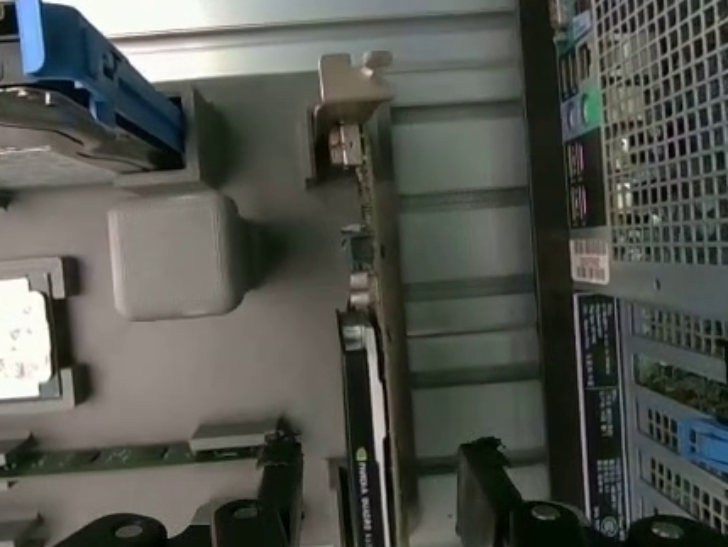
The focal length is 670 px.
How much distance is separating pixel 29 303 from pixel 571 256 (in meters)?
0.227

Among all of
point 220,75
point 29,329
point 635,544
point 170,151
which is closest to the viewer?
point 635,544

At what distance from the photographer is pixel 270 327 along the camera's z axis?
293mm

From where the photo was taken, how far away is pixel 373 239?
0.216m

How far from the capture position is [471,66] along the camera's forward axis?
296mm

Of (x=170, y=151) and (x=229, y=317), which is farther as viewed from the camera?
(x=229, y=317)

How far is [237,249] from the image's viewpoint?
6.23 inches

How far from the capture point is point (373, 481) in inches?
8.75

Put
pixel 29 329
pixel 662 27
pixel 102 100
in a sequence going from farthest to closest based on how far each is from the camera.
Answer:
pixel 29 329, pixel 662 27, pixel 102 100

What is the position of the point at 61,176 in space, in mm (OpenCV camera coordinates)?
(-115, -37, 249)

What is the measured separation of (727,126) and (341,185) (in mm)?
160

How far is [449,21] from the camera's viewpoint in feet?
0.967

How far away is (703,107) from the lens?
17.9 centimetres

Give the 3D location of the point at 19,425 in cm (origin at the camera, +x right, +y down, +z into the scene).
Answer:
(-15.0, 6.6, 28.4)

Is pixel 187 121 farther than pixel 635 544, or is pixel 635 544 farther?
pixel 187 121

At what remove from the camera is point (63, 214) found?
28.4 centimetres

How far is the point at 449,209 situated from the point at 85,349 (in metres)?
0.171

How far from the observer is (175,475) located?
0.289 meters

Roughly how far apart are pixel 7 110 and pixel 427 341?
202 mm

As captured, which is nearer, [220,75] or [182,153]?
[182,153]

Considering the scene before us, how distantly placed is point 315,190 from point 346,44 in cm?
6.6

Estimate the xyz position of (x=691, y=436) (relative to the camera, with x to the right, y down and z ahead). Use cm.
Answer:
(9.0, 4.5, 18.5)

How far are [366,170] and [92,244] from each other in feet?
0.460
